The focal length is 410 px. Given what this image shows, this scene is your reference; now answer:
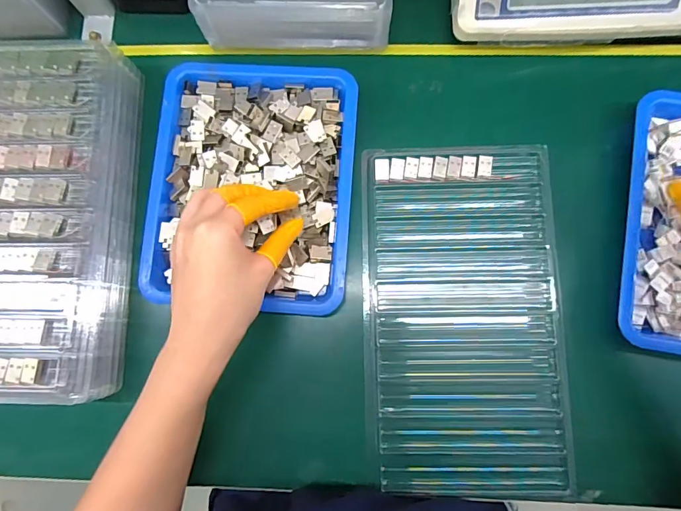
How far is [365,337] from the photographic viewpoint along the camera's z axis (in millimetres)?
358

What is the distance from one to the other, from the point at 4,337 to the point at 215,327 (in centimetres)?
18.7

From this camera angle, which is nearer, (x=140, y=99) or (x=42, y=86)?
(x=42, y=86)

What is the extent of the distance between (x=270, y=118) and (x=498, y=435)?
0.332 meters

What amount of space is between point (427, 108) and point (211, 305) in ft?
0.868

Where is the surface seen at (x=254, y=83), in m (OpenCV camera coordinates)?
(-0.078, -0.157, 0.376)

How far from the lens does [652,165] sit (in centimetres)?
35.1

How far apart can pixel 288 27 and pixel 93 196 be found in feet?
0.723

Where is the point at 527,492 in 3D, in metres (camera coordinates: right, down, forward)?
(0.151, 0.190, 0.331)

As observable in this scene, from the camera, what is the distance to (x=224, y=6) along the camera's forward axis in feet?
1.160

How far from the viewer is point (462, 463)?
33.8 cm

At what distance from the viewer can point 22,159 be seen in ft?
1.099

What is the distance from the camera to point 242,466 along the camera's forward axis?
13.33 inches

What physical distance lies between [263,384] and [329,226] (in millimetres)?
149

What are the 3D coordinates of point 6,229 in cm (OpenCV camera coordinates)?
(-26.4, -2.1, 32.7)

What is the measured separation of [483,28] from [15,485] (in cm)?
150.5

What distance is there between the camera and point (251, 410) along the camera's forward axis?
0.354 m

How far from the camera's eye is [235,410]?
1.156 ft

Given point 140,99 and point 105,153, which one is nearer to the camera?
point 105,153

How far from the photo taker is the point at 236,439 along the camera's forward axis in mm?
345
